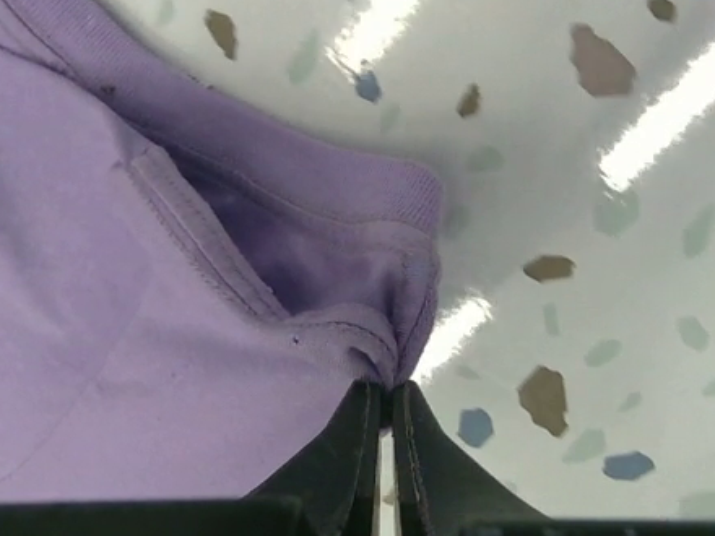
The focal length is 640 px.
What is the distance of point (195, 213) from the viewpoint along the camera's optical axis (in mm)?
184

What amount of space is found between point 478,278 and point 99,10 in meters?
0.128

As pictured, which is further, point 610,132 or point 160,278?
point 160,278

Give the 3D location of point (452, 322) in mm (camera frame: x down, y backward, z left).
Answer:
(17, -195, -29)

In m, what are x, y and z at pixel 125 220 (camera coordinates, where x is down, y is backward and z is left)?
(-0.014, -0.198, 0.070)

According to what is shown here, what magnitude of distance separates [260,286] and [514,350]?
79 mm

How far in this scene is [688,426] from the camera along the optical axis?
0.190 meters

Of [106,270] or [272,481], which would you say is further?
[106,270]

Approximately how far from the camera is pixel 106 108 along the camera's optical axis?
0.188 m

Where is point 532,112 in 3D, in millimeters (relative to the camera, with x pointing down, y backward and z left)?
(-40, -167, -45)

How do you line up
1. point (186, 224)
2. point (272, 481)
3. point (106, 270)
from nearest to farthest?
point (272, 481) < point (186, 224) < point (106, 270)

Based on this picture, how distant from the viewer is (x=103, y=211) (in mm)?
200

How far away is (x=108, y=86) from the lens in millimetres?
189

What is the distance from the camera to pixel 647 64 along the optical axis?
156 millimetres

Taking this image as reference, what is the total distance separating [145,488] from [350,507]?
7.66 inches

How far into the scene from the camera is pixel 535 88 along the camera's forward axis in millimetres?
164

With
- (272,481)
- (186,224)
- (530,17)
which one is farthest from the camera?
(186,224)

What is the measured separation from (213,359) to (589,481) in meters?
0.131

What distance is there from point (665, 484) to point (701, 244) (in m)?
0.084

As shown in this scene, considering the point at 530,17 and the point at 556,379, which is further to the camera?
the point at 556,379

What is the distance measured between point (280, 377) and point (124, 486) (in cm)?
9.5

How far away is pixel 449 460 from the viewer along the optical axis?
0.091 meters

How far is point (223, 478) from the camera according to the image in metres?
0.228
